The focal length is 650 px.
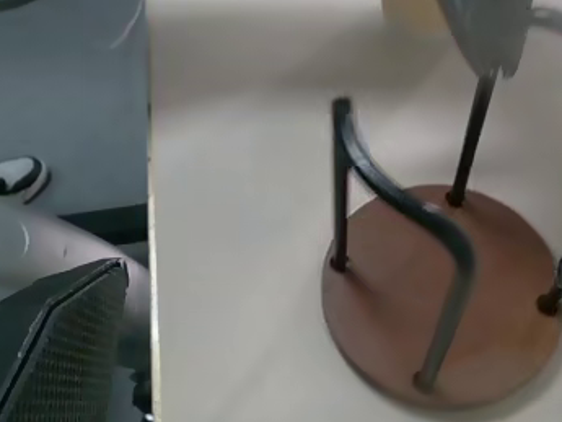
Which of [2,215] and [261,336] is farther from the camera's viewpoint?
[2,215]

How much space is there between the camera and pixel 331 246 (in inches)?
11.48

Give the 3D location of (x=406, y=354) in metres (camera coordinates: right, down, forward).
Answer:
(0.052, 0.059, 0.263)

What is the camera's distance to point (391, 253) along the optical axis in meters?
0.29

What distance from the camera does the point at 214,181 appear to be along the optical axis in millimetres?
327

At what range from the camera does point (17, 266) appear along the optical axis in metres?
0.45

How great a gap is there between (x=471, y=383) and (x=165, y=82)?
0.23 meters

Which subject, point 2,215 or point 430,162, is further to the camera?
point 2,215

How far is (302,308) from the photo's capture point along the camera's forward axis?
28.6 centimetres

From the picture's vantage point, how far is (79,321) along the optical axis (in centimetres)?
8.3

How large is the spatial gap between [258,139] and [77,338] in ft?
0.86

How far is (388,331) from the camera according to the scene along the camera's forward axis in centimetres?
26.9

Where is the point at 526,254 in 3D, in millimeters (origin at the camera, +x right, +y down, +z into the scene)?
(108, 19, 280)

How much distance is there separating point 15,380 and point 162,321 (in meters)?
0.23

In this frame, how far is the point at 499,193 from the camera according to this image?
30.6 centimetres

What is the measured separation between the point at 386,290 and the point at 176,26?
218 millimetres

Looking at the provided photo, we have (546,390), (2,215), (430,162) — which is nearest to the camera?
(546,390)
